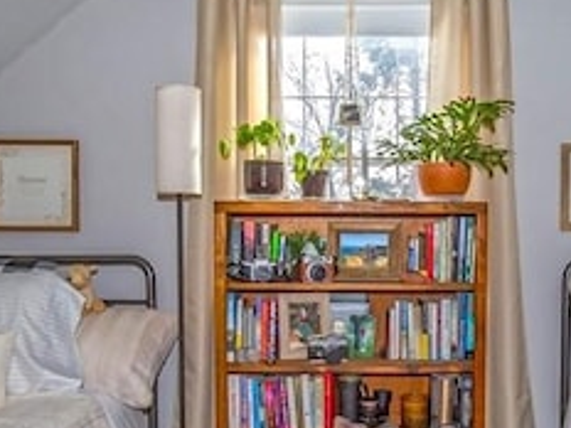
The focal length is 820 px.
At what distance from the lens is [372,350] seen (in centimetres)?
319

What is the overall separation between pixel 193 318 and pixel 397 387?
2.91 ft

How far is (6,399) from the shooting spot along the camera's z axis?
2739 millimetres

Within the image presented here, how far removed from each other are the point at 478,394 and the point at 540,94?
137 centimetres

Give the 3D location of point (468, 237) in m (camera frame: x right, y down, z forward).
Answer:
(0.70, 0.09, 3.05)

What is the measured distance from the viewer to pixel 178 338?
10.7ft

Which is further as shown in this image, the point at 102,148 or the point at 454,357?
the point at 102,148

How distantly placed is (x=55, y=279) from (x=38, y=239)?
633 mm

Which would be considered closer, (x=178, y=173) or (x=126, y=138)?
(x=178, y=173)

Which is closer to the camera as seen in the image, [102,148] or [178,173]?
[178,173]

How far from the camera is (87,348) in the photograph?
9.85 ft

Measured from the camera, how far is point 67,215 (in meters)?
3.61

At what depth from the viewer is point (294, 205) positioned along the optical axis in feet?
9.89

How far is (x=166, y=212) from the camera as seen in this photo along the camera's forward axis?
359cm

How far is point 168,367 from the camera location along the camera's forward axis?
3560 millimetres

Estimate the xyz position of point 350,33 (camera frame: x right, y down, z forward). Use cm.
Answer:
(29, -78, 359)

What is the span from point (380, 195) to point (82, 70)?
1.39m

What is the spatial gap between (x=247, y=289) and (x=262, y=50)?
105cm

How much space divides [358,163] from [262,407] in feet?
3.69

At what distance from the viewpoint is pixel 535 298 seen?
3511mm

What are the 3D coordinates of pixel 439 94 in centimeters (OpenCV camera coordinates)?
(66, -50, 345)
